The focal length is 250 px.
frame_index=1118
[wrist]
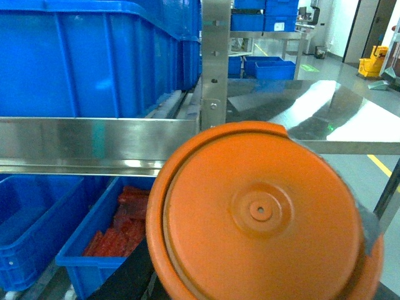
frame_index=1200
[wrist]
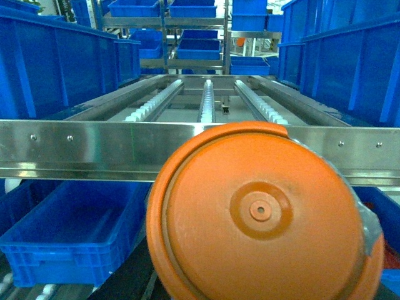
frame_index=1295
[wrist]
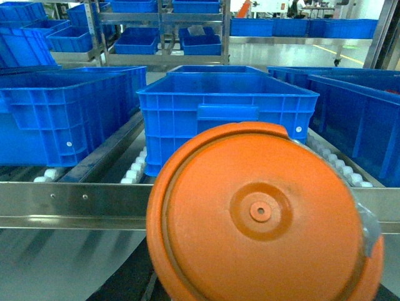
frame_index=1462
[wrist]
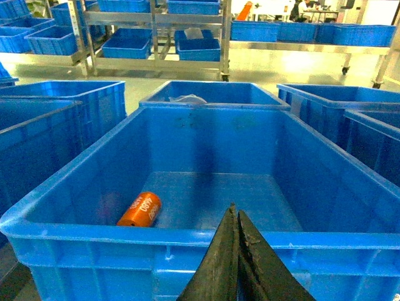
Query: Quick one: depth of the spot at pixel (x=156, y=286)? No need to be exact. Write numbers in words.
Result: sixteen centimetres
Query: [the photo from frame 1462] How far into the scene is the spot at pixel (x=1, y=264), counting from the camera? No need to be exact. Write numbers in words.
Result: thirty-one centimetres
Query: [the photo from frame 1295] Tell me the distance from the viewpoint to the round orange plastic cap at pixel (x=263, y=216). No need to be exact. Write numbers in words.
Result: seven centimetres
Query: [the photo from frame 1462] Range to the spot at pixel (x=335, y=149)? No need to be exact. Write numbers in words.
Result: thirty-two centimetres
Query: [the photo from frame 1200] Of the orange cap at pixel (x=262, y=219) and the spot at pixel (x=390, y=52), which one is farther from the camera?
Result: the spot at pixel (x=390, y=52)
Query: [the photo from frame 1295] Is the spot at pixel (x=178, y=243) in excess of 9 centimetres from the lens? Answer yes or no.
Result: no
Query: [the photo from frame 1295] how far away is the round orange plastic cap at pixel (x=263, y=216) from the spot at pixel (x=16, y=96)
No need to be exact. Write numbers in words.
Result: fifty-four centimetres
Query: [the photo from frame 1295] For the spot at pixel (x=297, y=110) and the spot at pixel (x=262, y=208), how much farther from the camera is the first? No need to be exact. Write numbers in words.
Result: thirty-seven centimetres
